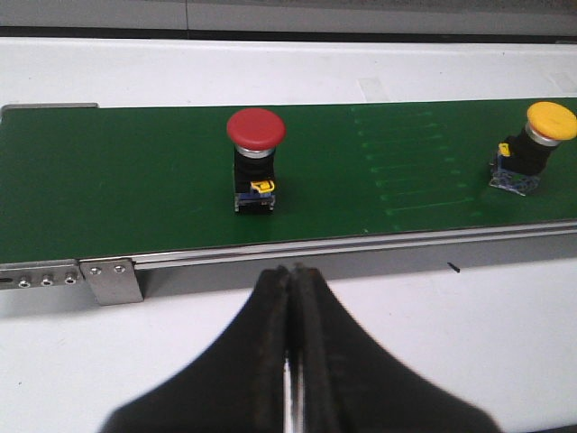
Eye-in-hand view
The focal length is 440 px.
[request] Would the NumPy slice img[:, img.shape[1] // 2:] include the yellow button near 554,121?
a) yes
b) no
[reply] a
[request] If this photo were printed on thin paper and held up to a light, would the yellow button near 554,121 look to the left or right of the red button near 255,128 when seen from the front?
a) right
b) left
[reply] a
